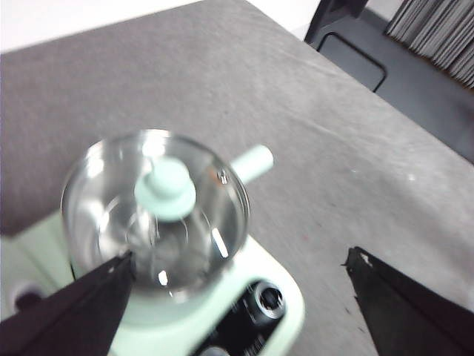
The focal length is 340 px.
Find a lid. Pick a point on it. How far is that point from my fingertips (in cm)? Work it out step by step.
Where the fingertips would meet: at (245, 259), depth ≈ 12.3 cm
Lid: at (152, 193), depth ≈ 26.6 cm
Ahead = object depth - fingertip depth = 26.6 - 12.3 = 14.3 cm
Right of the fingertips ≈ -7.3 cm
Down from the fingertips ≈ -1.8 cm
Straight-line distance = sqrt(ahead^2 + right^2 + down^2) = sqrt(14.3^2 + (-7.3)^2 + (-1.8)^2) = 16.2 cm
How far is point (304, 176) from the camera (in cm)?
57.3
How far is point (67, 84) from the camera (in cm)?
52.7
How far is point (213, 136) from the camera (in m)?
0.563
